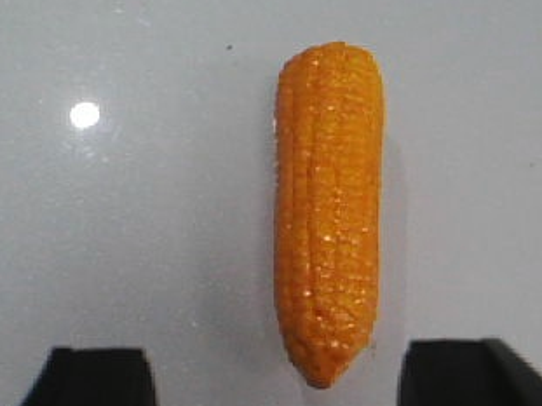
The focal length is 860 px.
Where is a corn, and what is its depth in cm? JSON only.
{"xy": [328, 89], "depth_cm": 32.9}
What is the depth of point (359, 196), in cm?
31.4
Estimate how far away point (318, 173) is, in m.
0.315
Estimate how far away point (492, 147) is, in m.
0.365
